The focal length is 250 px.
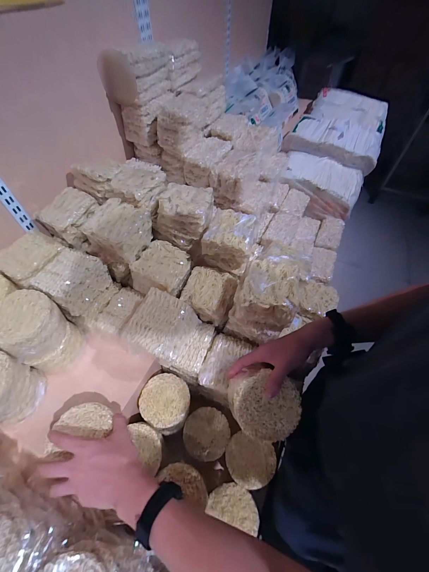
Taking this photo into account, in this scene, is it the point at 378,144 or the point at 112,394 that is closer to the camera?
the point at 112,394

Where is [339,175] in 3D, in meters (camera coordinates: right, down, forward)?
(0.528, -0.466, 1.032)

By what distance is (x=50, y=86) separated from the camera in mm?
593

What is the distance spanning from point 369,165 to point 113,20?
3.649 ft

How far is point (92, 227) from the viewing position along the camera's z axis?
1.743 feet

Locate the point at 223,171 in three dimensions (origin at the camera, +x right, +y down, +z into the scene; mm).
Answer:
(28, -342, 733)

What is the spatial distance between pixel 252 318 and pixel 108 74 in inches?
27.36

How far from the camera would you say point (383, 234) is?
2.153 meters

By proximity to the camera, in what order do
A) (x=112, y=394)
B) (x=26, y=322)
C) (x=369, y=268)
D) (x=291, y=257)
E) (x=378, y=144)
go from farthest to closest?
(x=369, y=268), (x=378, y=144), (x=291, y=257), (x=112, y=394), (x=26, y=322)

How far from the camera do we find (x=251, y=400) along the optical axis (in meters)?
0.421

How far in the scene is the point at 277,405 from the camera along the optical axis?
1.394 feet

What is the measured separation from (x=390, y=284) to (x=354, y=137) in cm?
136.9

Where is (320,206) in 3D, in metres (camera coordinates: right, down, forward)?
(0.463, -0.346, 1.066)

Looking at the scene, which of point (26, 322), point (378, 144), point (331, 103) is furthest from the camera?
point (331, 103)

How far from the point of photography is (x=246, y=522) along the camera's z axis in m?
0.511

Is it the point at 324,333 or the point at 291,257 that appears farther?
the point at 291,257

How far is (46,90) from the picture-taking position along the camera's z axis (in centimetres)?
59.5

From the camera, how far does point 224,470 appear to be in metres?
0.635

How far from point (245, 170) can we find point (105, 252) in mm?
469

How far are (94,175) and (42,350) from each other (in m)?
0.416

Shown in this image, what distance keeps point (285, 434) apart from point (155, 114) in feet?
2.856

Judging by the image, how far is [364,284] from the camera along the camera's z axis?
2035 mm

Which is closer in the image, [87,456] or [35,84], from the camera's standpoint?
[87,456]
